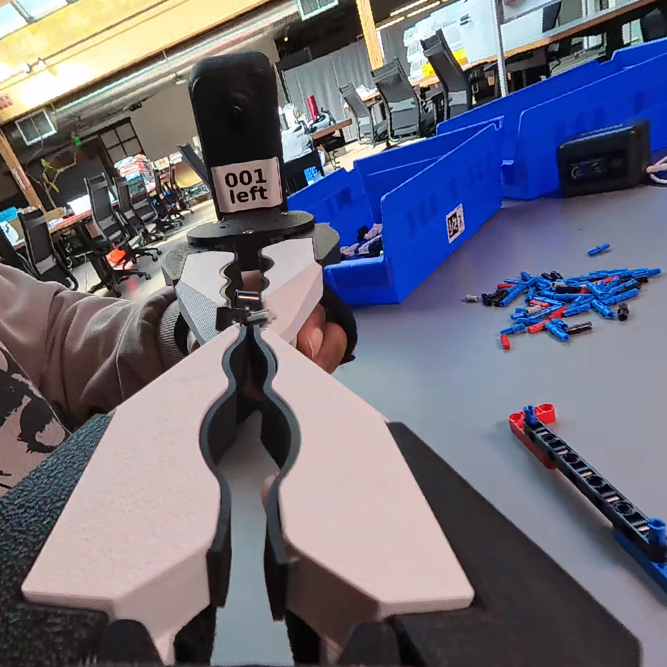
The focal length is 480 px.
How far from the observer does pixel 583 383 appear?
0.299 meters

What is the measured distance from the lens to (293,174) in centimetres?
280.3

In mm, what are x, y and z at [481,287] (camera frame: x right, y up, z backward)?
(124, 36, -458)

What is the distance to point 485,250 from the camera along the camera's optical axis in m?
0.544

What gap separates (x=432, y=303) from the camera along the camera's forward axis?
1.519ft

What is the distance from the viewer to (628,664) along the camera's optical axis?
0.530 ft

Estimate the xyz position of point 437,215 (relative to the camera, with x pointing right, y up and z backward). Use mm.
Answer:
(97, 115, -517)

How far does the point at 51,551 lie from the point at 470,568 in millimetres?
60

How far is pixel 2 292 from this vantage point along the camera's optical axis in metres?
0.368

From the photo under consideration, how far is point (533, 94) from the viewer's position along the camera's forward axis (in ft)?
2.635

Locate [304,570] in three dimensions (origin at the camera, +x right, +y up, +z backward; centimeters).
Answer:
(-0.5, -3.5, -6.7)

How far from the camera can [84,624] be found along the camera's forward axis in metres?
0.053

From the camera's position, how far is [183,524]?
0.068 metres
